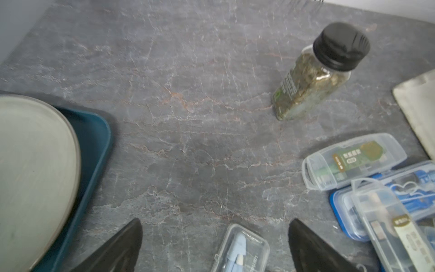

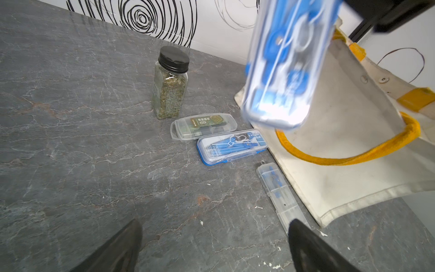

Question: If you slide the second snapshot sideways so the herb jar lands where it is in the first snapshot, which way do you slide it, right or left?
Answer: Right.

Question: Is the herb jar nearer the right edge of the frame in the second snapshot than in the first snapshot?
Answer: No.

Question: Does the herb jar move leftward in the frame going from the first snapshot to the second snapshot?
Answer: Yes.

